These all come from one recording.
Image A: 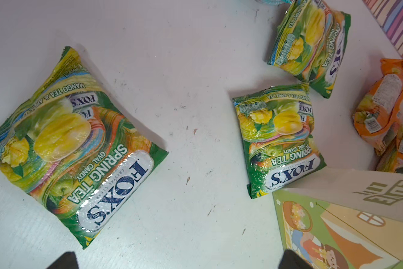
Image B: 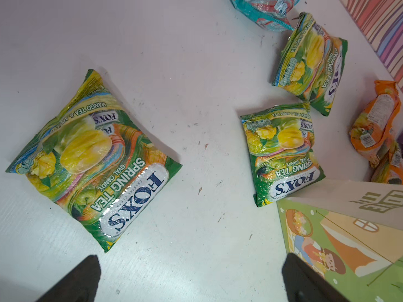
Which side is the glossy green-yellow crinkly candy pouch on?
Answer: right
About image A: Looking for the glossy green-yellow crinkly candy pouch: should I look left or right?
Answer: right
